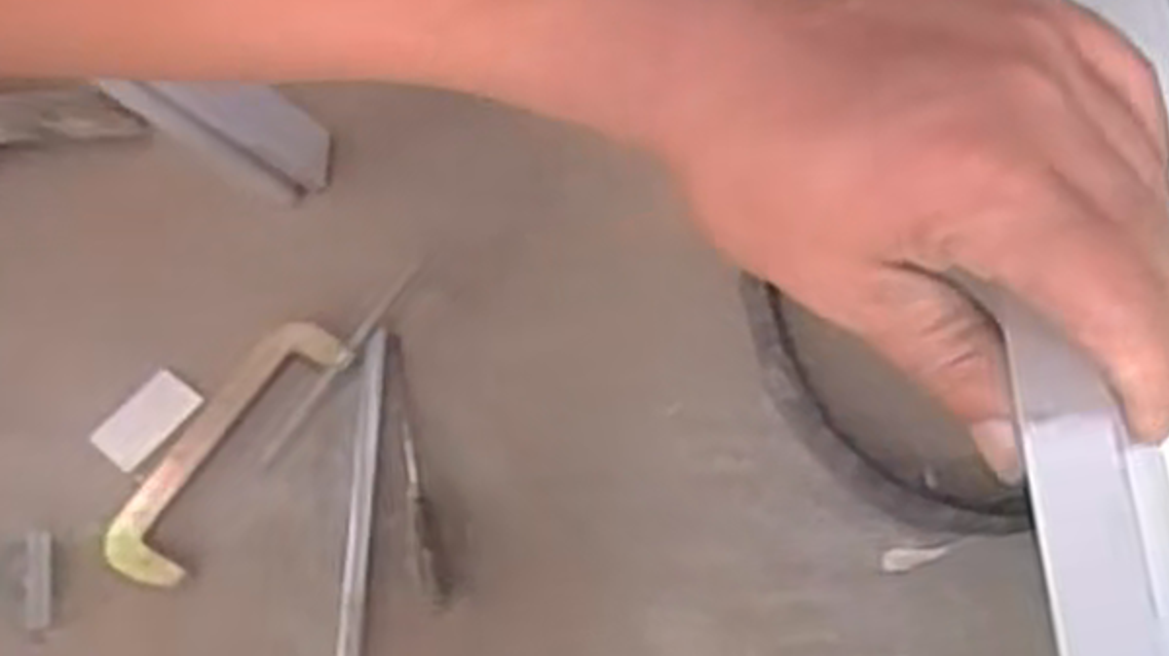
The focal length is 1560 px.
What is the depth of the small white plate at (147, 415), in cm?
164.9
